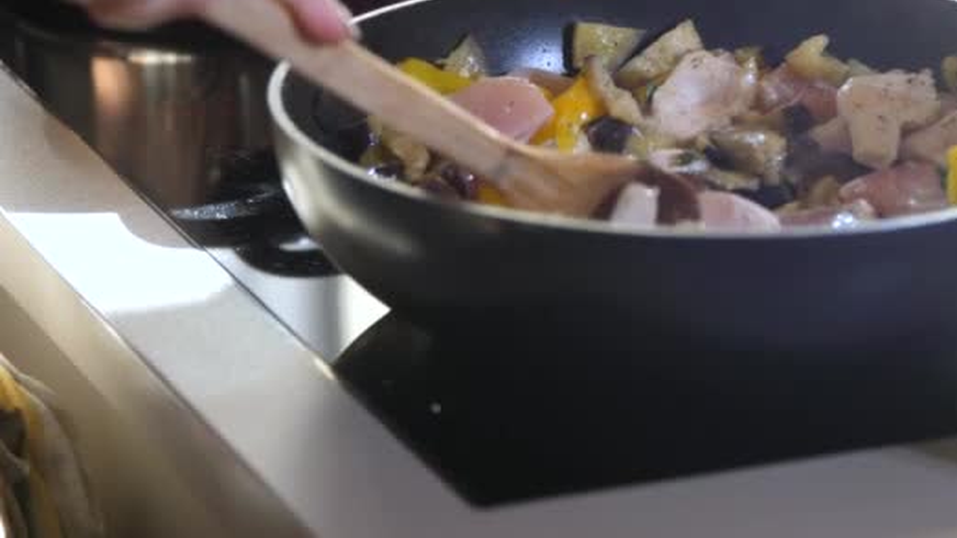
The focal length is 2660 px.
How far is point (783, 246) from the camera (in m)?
0.755
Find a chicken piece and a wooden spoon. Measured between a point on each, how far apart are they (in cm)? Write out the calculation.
Chicken piece: pixel (899, 190), depth: about 89.4 cm
Wooden spoon: pixel (425, 111), depth: about 81.8 cm
Gap in the image plane: about 15.7 cm
Depth gap = 89.4 - 81.8 = 7.6 cm
Straight-line distance = sqrt(gap in the image plane^2 + depth gap^2) = sqrt(15.7^2 + 7.6^2) = 17.4 cm
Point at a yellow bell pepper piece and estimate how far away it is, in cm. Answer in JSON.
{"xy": [570, 116], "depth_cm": 94.7}
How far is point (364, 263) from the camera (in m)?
0.821
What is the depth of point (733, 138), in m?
0.935
